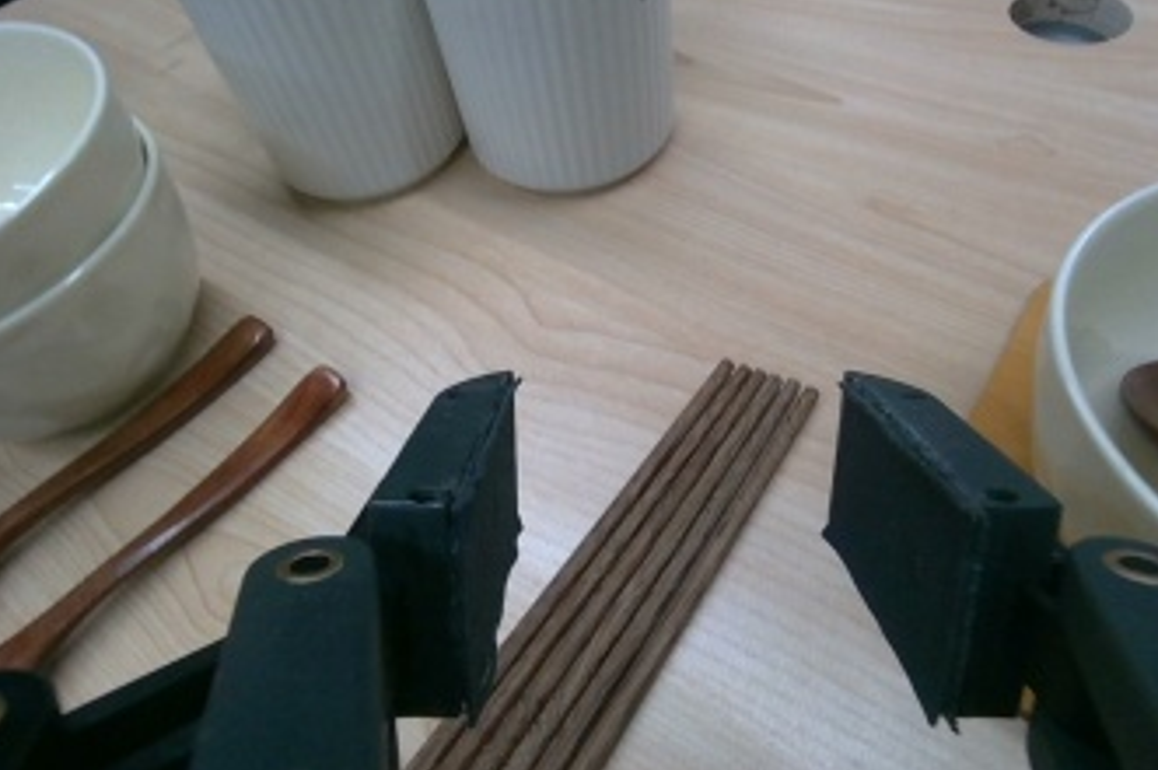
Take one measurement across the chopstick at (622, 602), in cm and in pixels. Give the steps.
True span ≈ 3.5 cm
Edges: (567, 560), (672, 641)
Span in pixels = √((672 - 567)² + (641 - 560)²) = 133 px
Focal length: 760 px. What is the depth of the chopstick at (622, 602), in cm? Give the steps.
Distance = focal length × true span / span in pixels = 760 × 3.5 / 133 = 20.0 cm
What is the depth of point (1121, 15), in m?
0.33
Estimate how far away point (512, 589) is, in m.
0.20
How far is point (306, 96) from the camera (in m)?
0.27
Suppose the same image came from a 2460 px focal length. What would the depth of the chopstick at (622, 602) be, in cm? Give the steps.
Distance = focal length × true span / span in pixels = 2460 × 3.5 / 133 = 64.7 cm
